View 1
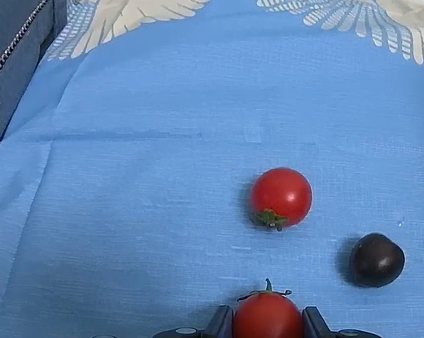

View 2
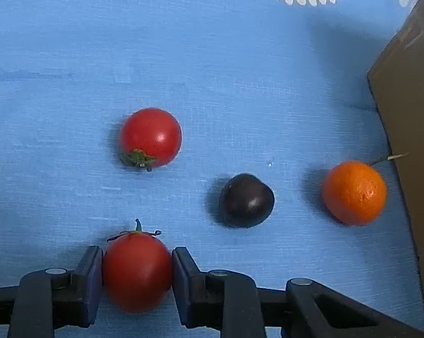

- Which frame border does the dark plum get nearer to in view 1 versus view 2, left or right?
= right
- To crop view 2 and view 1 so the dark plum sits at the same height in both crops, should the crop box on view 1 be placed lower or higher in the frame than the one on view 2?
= lower
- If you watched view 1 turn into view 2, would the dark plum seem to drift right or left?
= left
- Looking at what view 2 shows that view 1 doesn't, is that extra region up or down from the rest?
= down
